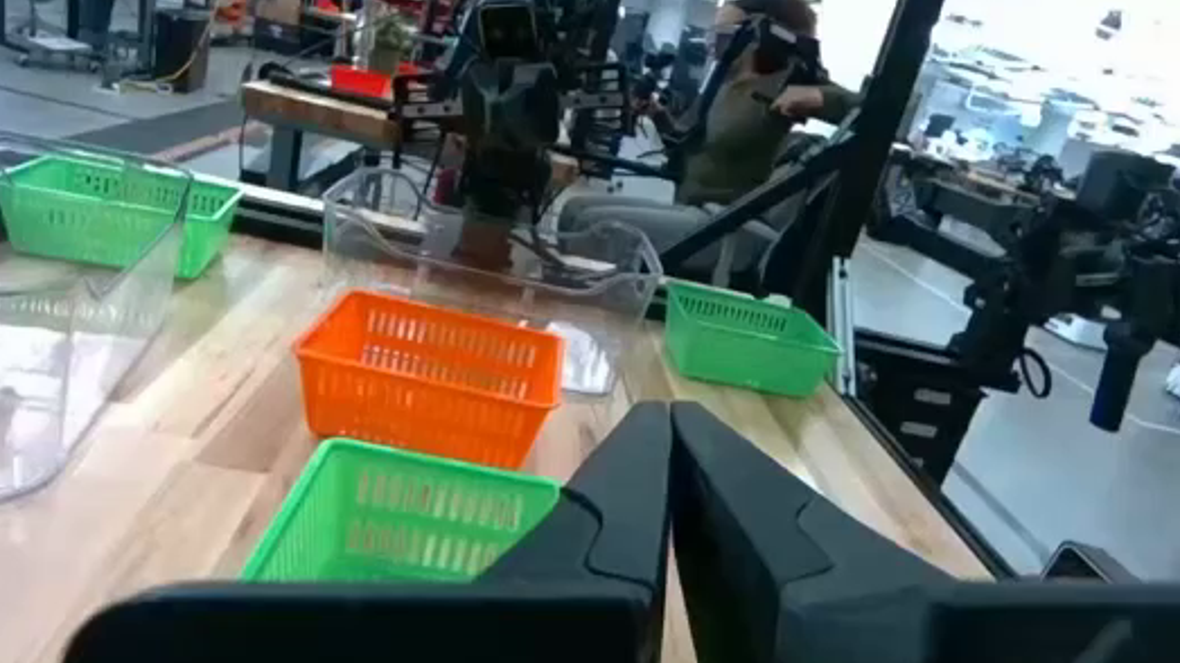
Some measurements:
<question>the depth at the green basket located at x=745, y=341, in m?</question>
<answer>0.651 m</answer>
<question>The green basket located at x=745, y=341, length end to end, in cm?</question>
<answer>15.9 cm</answer>
